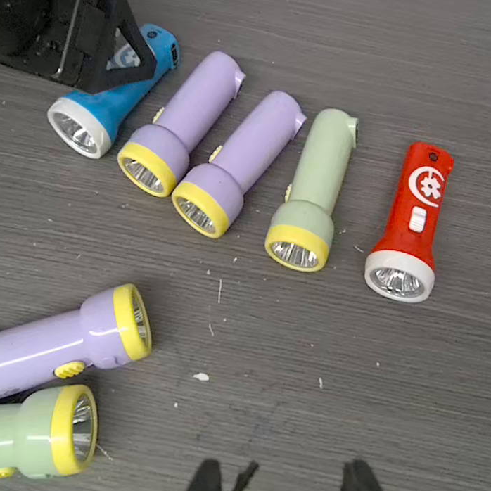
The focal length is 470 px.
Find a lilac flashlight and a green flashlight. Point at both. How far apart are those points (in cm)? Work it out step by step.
Lilac flashlight: pixel (152, 160), depth: about 33.1 cm
Green flashlight: pixel (298, 241), depth: about 31.4 cm
Gap in the image plane: about 11.4 cm
Depth gap = 33.1 - 31.4 = 1.7 cm
Distance = sqrt(gap in the image plane^2 + depth gap^2) = sqrt(11.4^2 + 1.7^2) = 11.5 cm
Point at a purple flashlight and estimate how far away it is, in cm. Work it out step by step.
Pixel: (209, 195)
Edges: (190, 224), (284, 92)
Apparent size = sqrt((284 - 190)^2 + (224 - 92)^2) = 162 px
True size: about 11.7 cm
Depth = focal length * true size / apparent size = 470 * 11.7 / 162 = 33.9 cm
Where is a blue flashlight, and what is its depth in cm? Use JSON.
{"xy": [82, 115], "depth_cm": 33.5}
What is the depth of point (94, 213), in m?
0.357
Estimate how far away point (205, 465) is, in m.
0.092
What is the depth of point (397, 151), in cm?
39.6
